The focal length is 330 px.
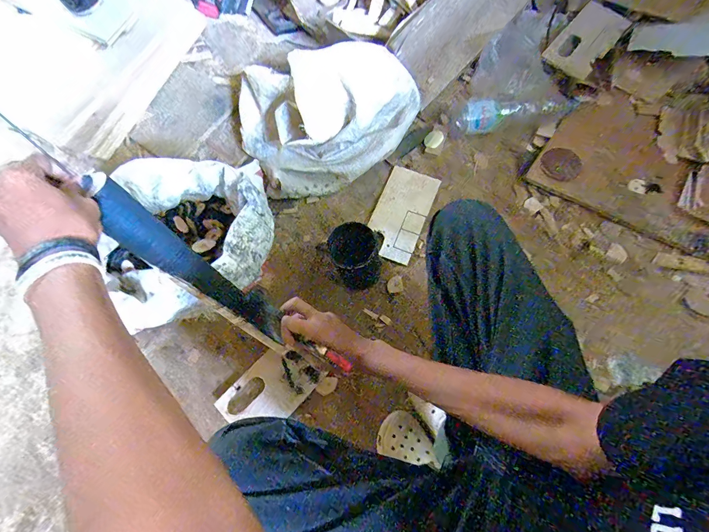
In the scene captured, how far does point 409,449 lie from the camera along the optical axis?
0.599 metres

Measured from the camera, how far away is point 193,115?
958mm

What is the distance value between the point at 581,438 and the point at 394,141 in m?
0.716

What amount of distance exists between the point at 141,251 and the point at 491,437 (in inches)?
18.54

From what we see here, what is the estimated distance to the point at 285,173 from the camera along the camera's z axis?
2.803 ft

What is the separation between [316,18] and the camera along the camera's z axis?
99.8 centimetres

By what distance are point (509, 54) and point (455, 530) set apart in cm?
105.7

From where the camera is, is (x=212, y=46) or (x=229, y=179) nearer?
(x=229, y=179)

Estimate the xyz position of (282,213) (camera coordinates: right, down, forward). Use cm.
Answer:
(-18.9, -13.7, 85.8)

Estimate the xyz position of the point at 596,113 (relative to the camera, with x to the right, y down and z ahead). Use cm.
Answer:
(66.2, -41.8, 90.0)

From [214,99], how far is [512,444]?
43.04 inches

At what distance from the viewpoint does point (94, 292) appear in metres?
0.247

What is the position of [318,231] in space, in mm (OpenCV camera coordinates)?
(-95, -90, 859)

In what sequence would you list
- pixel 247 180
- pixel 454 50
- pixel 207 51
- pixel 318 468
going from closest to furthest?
pixel 318 468, pixel 247 180, pixel 454 50, pixel 207 51

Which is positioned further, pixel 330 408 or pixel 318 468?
pixel 330 408

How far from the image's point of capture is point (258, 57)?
1068 millimetres

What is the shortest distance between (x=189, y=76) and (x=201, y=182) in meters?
0.525

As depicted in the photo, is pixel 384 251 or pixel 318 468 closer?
pixel 318 468

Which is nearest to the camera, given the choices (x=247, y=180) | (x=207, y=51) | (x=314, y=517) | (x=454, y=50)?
(x=314, y=517)

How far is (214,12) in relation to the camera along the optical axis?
109.3cm

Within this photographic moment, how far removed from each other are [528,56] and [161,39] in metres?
1.087

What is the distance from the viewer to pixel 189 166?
685 mm

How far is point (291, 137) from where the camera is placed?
0.831 metres
